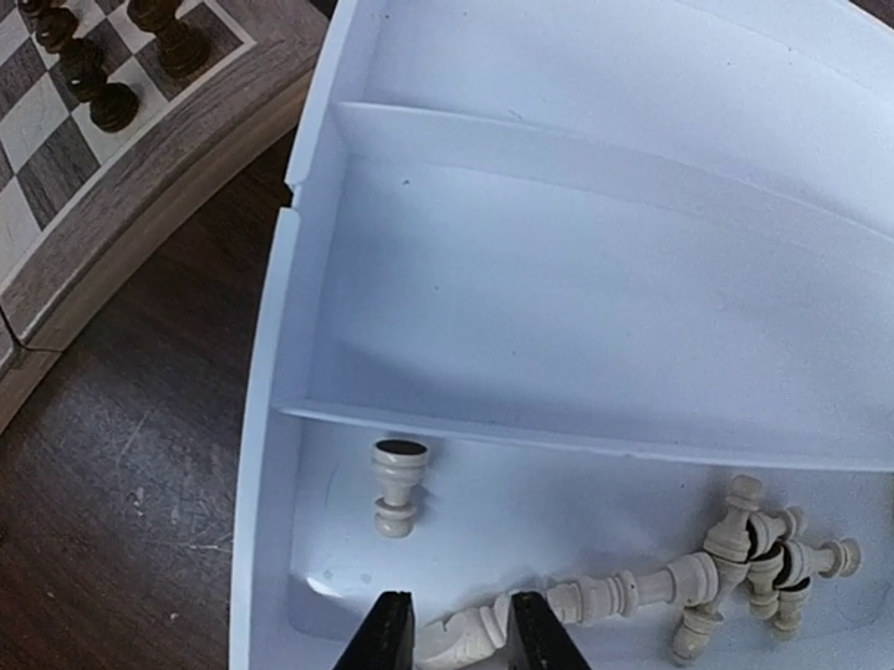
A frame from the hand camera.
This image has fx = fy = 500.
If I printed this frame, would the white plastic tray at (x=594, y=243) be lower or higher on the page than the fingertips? higher
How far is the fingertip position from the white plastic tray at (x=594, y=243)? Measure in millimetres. 114
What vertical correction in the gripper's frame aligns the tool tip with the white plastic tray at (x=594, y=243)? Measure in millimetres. up by 57
